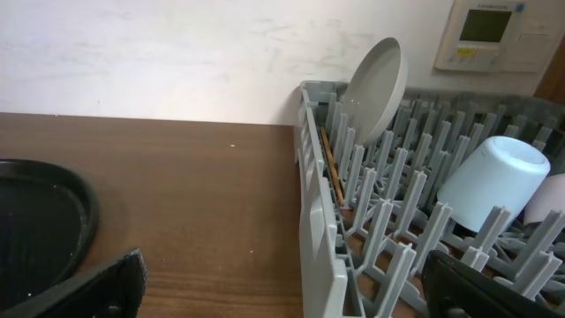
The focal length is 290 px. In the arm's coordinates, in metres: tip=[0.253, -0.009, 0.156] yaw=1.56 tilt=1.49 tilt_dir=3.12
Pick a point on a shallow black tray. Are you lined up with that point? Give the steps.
Shallow black tray: pixel (48, 199)
Going straight down, the gripper lands: below the image
Gap right in the image ≈ -0.291 m
Gap up in the image ≈ 0.226 m
Image right, in the arm's axes = (cos(yaw), sin(yaw)) = (cos(1.56), sin(1.56)) = (0.011, 1.000)
Image up, in the arm's axes = (-sin(yaw), cos(yaw)) = (-1.000, 0.011)
Move = gap right × image right + gap up × image up = -0.291 × (0.011, 1.000) + 0.226 × (-1.000, 0.011) = (-0.229, -0.289) m
Goal = tip + move = (0.253, -0.009) + (-0.229, -0.289) = (0.024, -0.298) m
Length of the move = √((-0.229)² + (-0.289)²) = 0.369 m
Lined up (within 0.02 m)? 0.369 ≥ 0.02, so no
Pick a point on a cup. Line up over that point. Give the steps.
Cup: pixel (497, 179)
Going straight down, the gripper lands: below the image
Gap right in the image ≈ 0.208 m
Gap up in the image ≈ 0.159 m
Image right, in the arm's axes = (cos(yaw), sin(yaw)) = (cos(1.56), sin(1.56)) = (0.011, 1.000)
Image up, in the arm's axes = (-sin(yaw), cos(yaw)) = (-1.000, 0.011)
Move = gap right × image right + gap up × image up = 0.208 × (0.011, 1.000) + 0.159 × (-1.000, 0.011) = (-0.157, 0.210) m
Goal = tip + move = (0.253, -0.009) + (-0.157, 0.210) = (0.096, 0.201) m
Length of the move = √((-0.157)² + 0.210²) = 0.262 m
Lined up already (within 0.02 m)? 0.262 ≥ 0.02, so no
